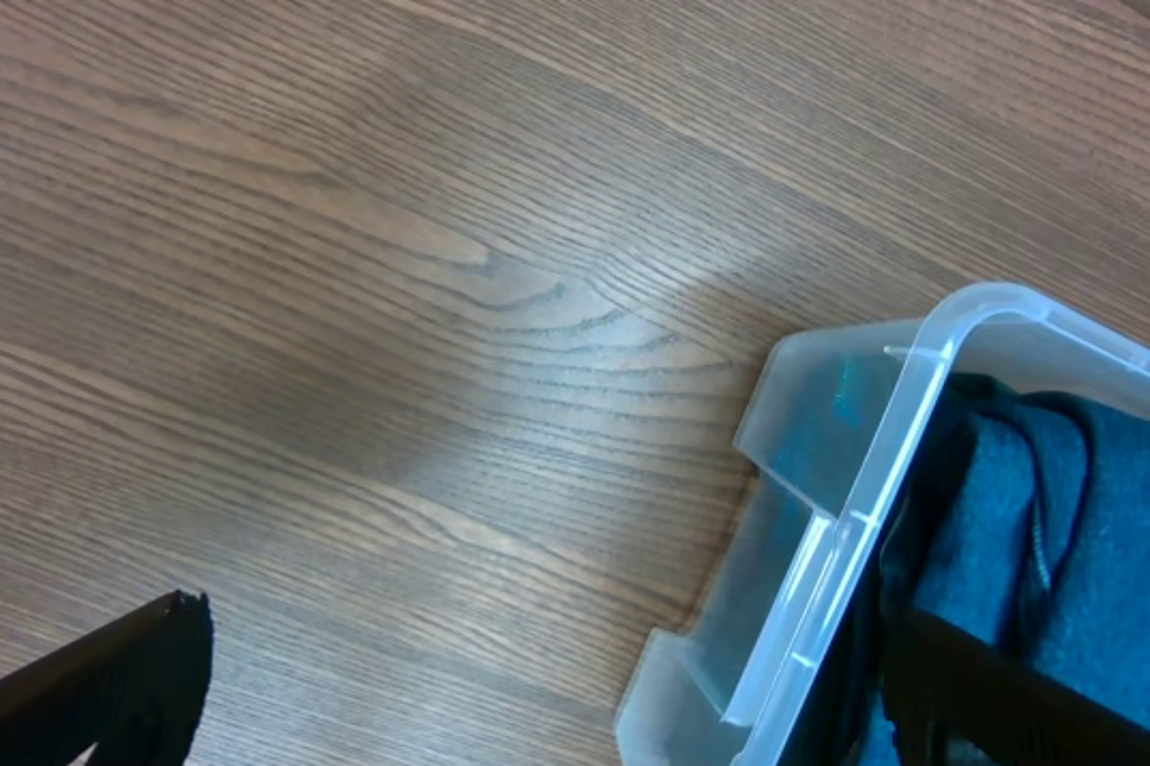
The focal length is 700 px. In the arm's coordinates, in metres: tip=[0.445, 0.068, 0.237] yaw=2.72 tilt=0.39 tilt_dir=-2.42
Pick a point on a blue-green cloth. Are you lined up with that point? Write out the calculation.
Blue-green cloth: at (1067, 496)
Where the gripper would land: (458, 409)
Error right in the image ≈ 0.199 m
Error up in the image ≈ -0.015 m
Image right, in the arm's axes = (cos(yaw), sin(yaw)) = (cos(2.72), sin(2.72)) = (-0.912, 0.409)
Image up, in the arm's axes = (-sin(yaw), cos(yaw)) = (-0.409, -0.912)
Move = error right · image right + error up · image up = 0.199 · (-0.912, 0.409) + (-0.015) · (-0.409, -0.912) = (-0.175, 0.095) m
Target = tip + move = (0.445, 0.068) + (-0.175, 0.095) = (0.270, 0.163) m
Length of the move = √((-0.175)² + 0.095²) = 0.199 m
Lined up (within 0.02 m)? 0.199 ≥ 0.02, so no
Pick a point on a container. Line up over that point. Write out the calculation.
Container: at (734, 717)
Where the gripper would land: (458, 409)
Error right in the image ≈ 0.089 m
Error up in the image ≈ -0.093 m
Image right, in the arm's axes = (cos(yaw), sin(yaw)) = (cos(2.72), sin(2.72)) = (-0.912, 0.409)
Image up, in the arm's axes = (-sin(yaw), cos(yaw)) = (-0.409, -0.912)
Move = error right · image right + error up · image up = 0.089 · (-0.912, 0.409) + (-0.093) · (-0.409, -0.912) = (-0.043, 0.121) m
Target = tip + move = (0.445, 0.068) + (-0.043, 0.121) = (0.402, 0.189) m
Length of the move = √((-0.043)² + 0.121²) = 0.128 m
Lined up before moving (within 0.02 m)? 0.128 ≥ 0.02, so no
